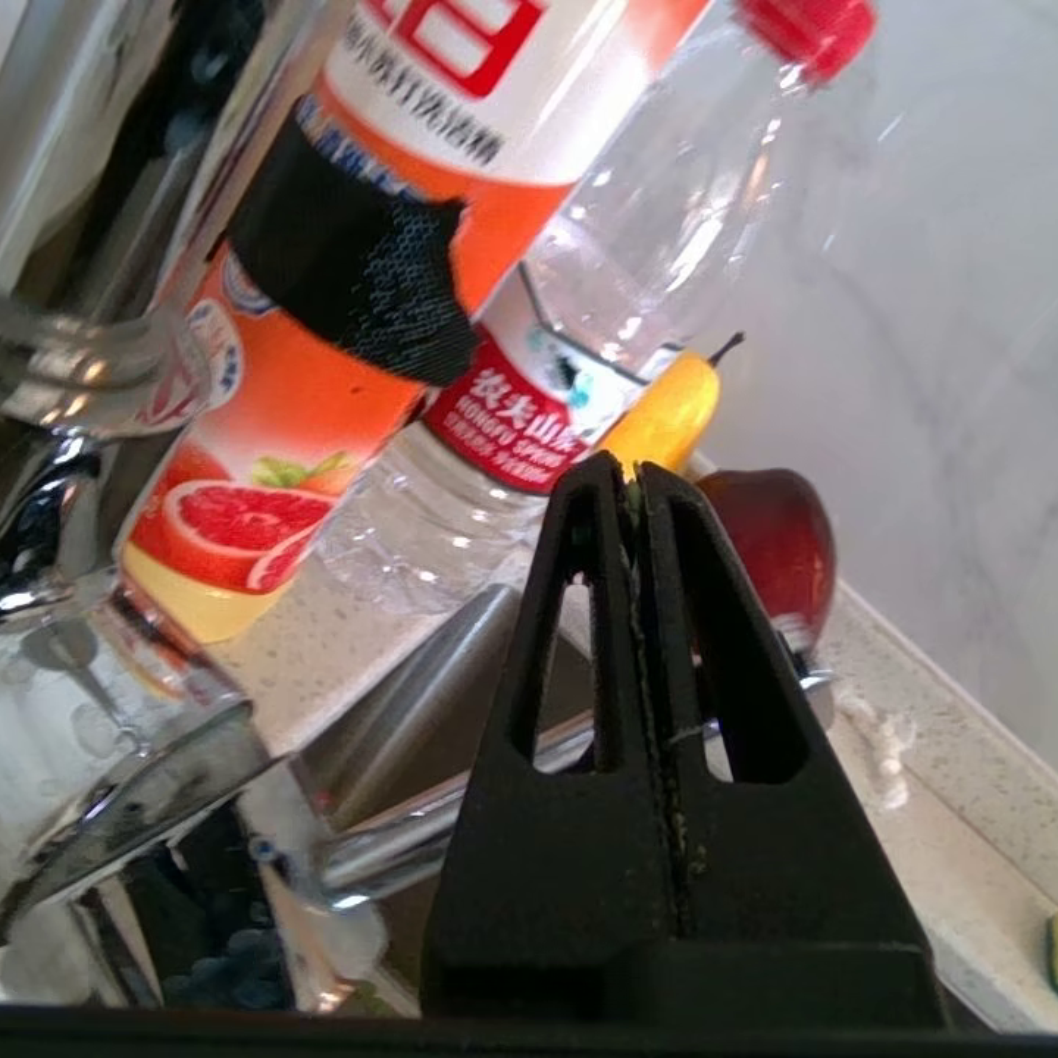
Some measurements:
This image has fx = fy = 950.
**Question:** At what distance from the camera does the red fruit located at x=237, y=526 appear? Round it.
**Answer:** 21 centimeters

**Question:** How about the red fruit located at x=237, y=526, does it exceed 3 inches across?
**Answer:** No

